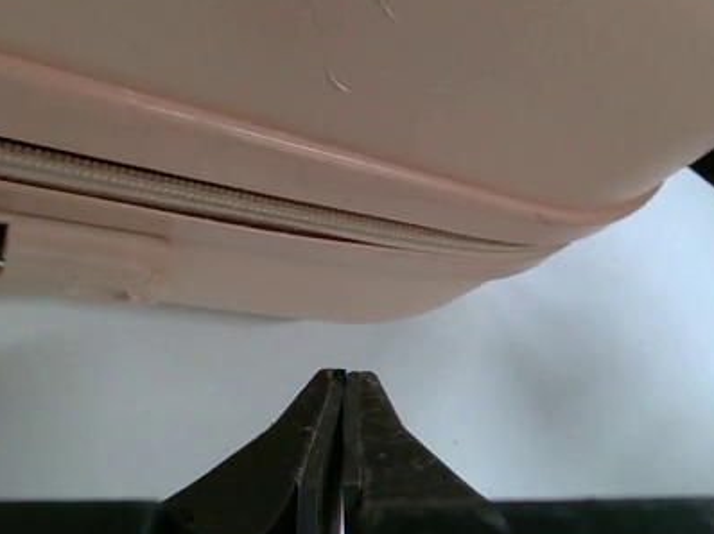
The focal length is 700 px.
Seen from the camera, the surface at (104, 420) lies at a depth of nine inches.
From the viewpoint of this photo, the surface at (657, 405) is sixteen inches away.
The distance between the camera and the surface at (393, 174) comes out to six inches.
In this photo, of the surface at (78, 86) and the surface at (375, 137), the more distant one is the surface at (375, 137).
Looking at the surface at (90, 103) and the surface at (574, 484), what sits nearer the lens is the surface at (90, 103).
